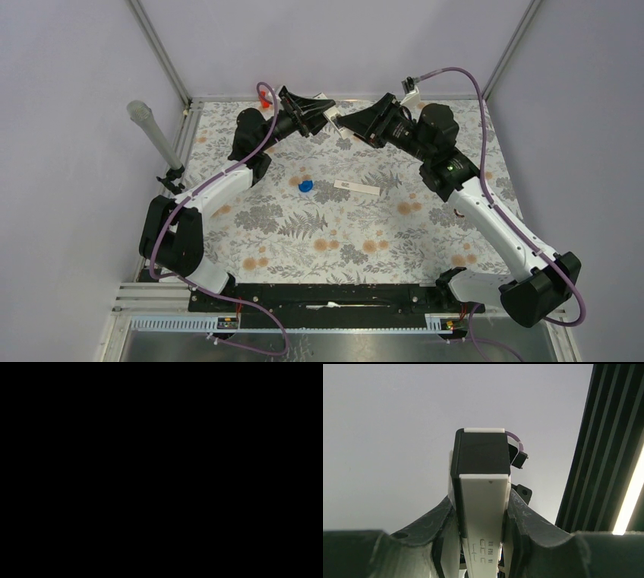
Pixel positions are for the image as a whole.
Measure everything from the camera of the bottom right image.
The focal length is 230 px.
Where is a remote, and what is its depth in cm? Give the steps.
Position in the image: (483, 509)
Endpoints: (454, 507), (506, 508)
Span in the image = √((506 - 454)² + (508 - 507)²) = 52 px
Real span ≈ 2.3 cm
Distance from the camera = focal length · real span / span in the image = 230 · 2.3 / 52 = 10.2 cm
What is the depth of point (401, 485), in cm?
77.1
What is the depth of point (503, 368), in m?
0.727
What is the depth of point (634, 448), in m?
1.922
